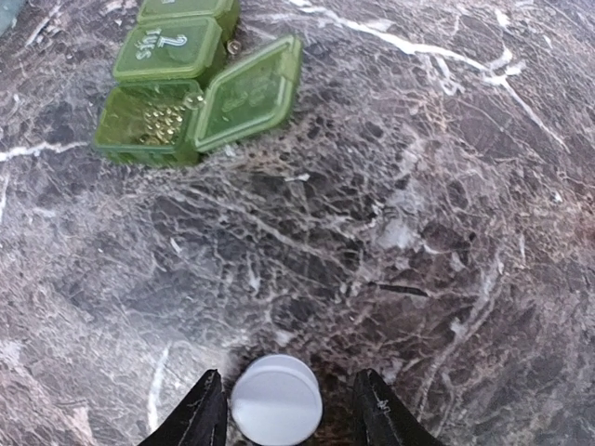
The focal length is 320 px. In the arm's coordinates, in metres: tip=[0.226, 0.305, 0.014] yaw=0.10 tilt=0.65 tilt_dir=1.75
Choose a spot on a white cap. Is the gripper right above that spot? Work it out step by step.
White cap: at (275, 397)
Going straight down, the gripper lands at: (290, 385)
Error right in the image ≈ -0.003 m
Error up in the image ≈ -0.001 m
Image right, in the arm's axes = (cos(yaw), sin(yaw)) = (cos(0.10), sin(0.10)) = (0.995, 0.100)
Image up, in the arm's axes = (-sin(yaw), cos(yaw)) = (-0.100, 0.995)
Move = error right * image right + error up * image up = -0.003 * (0.995, 0.100) + (-0.001) * (-0.100, 0.995) = (-0.003, -0.001) m
Target = tip + move = (0.226, 0.305) + (-0.003, -0.001) = (0.223, 0.304) m
Length of the move = sqrt((-0.003)^2 + (-0.001)^2) = 0.003 m
Lined up (within 0.02 m)? 0.003 < 0.02, so yes
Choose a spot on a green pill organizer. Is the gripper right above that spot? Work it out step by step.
Green pill organizer: at (155, 123)
Going straight down, the gripper lands at: (290, 385)
Error right in the image ≈ -0.052 m
Error up in the image ≈ 0.093 m
Image right, in the arm's axes = (cos(yaw), sin(yaw)) = (cos(0.10), sin(0.10)) = (0.995, 0.100)
Image up, in the arm's axes = (-sin(yaw), cos(yaw)) = (-0.100, 0.995)
Move = error right * image right + error up * image up = -0.052 * (0.995, 0.100) + 0.093 * (-0.100, 0.995) = (-0.061, 0.087) m
Target = tip + move = (0.226, 0.305) + (-0.061, 0.087) = (0.165, 0.392) m
Length of the move = sqrt((-0.061)^2 + 0.087^2) = 0.106 m
Lined up (within 0.02 m)? 0.106 >= 0.02, so no
